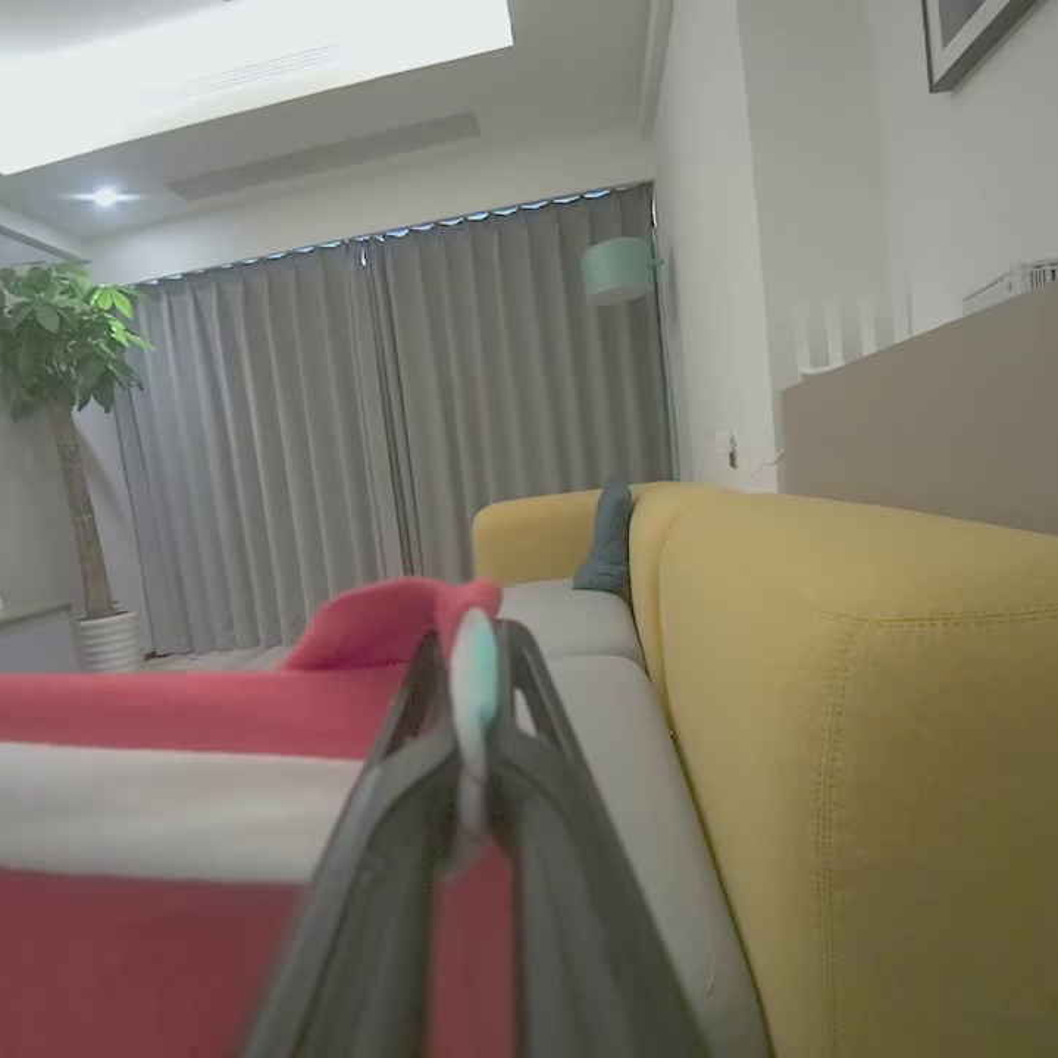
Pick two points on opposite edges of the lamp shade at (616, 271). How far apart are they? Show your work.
Physical span: about 29.9 cm
Edge pixels: (582, 274), (654, 268)
Span in the image = sqrt((654 - 582)^2 + (274 - 268)^2) = 72 px
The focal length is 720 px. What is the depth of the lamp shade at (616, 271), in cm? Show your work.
Depth = focal length * physical span / span in the image = 720 * 29.9 / 72 = 299.0 cm
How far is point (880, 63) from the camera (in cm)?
151.9
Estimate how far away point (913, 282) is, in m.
1.51
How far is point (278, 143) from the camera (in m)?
3.30
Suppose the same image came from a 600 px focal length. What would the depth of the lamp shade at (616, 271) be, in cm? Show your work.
Depth = focal length * physical span / span in the image = 600 * 29.9 / 72 = 249.2 cm
